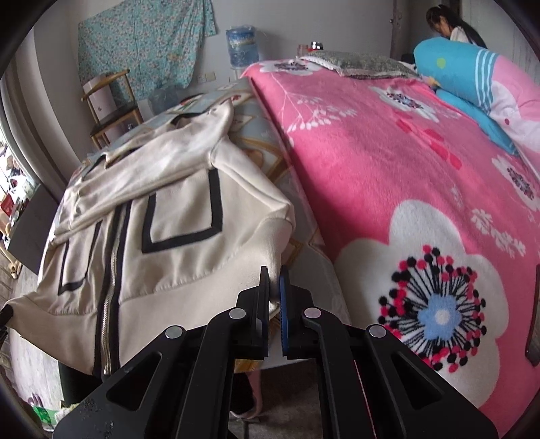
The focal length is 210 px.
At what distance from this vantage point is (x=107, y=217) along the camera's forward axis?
26.9 centimetres

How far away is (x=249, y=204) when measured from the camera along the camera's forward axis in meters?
0.242

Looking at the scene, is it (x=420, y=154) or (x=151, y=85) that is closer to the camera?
(x=420, y=154)

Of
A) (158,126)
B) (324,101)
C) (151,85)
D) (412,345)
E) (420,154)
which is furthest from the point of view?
(151,85)

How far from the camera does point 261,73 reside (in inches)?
21.97

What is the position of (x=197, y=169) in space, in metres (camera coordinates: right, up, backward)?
(-0.119, 0.079, -0.295)

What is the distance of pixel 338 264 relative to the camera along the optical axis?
221 millimetres

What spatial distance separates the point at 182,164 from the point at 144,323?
0.756 ft

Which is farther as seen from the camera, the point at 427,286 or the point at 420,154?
the point at 420,154

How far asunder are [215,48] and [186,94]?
1.674 ft

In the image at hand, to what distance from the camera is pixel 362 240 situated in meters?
0.208

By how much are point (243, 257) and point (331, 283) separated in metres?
0.088

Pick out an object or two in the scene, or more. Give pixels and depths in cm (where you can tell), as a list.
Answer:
- blue plush pillow [452,78]
- pink floral blanket [387,176]: 22.8 cm

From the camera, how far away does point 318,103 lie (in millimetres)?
377

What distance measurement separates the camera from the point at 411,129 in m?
0.324

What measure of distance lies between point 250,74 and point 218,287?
0.734 meters

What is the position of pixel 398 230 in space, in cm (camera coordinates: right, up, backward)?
(12.7, -0.9, -18.8)

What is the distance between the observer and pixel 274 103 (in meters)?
0.430
